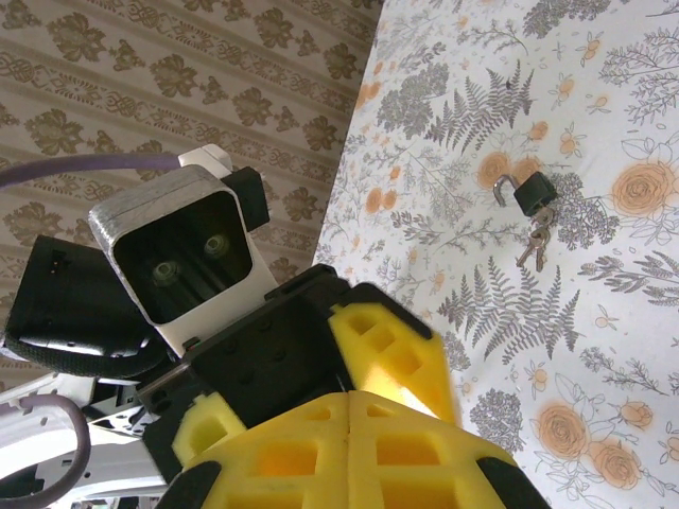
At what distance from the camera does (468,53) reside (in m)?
0.504

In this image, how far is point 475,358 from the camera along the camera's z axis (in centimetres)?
40.3

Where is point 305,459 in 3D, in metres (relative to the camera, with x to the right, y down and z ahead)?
(-0.007, 0.036, 0.073)

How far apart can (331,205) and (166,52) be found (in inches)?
14.24

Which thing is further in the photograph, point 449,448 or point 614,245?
point 614,245

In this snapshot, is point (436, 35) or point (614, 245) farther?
point (436, 35)

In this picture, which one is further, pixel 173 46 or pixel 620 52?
pixel 173 46

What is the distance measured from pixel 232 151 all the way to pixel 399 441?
0.725 meters

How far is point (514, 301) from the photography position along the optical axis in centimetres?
38.0

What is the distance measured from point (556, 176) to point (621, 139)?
0.056 meters

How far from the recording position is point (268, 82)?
73.9cm

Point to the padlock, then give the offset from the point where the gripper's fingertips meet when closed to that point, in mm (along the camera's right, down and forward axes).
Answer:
(536, 193), offset (172, -90, 274)

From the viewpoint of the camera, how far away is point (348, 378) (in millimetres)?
174

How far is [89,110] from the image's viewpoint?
624mm

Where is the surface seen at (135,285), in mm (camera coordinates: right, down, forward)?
(-69, 10, 137)

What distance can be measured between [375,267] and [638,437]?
1.170 feet

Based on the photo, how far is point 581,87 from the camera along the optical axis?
0.364 meters

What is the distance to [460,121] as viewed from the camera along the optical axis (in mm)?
490
